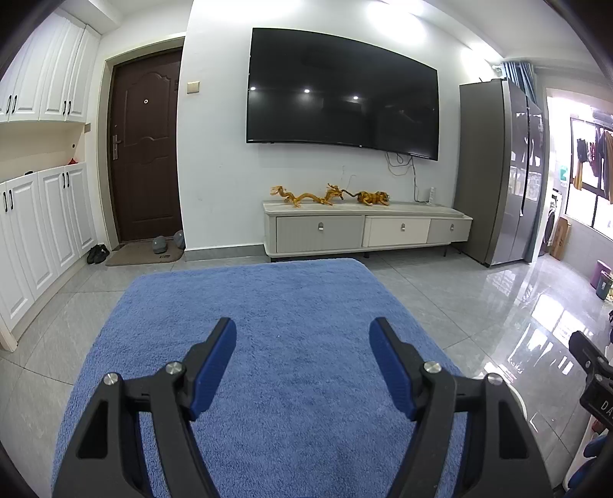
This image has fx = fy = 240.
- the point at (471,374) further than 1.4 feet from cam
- yes
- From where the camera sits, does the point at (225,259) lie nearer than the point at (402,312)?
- no
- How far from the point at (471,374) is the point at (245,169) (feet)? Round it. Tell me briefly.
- 6 feet
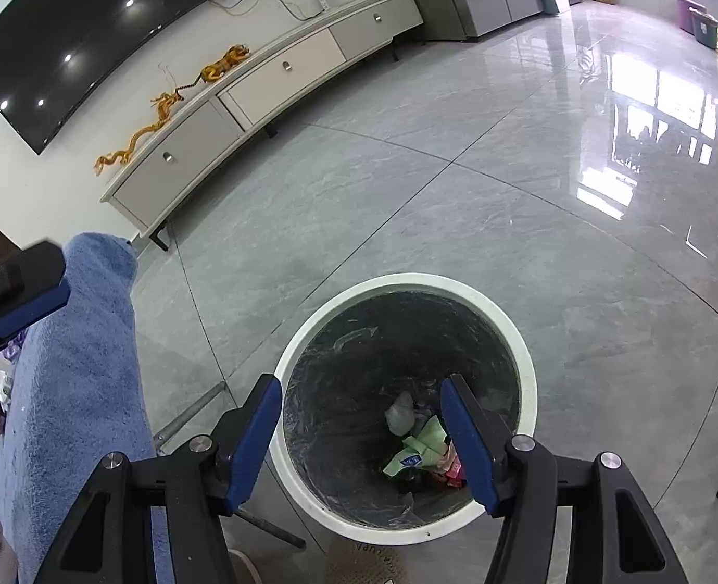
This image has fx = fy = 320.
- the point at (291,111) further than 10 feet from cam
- no
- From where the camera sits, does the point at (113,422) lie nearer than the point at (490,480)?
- no
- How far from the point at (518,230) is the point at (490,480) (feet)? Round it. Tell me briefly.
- 2 feet
